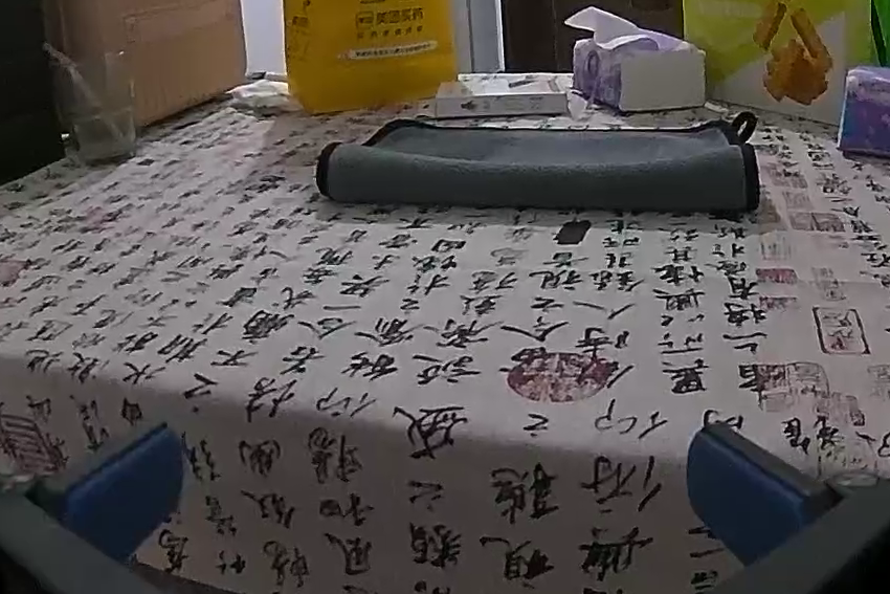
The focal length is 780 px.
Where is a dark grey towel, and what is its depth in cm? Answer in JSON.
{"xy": [699, 169], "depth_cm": 46.6}
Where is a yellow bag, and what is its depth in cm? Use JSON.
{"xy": [369, 8], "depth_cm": 80.8}
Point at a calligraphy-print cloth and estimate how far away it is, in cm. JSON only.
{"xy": [438, 419], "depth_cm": 28.4}
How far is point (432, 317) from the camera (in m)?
0.36
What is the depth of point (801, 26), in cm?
67.6
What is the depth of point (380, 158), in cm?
52.2
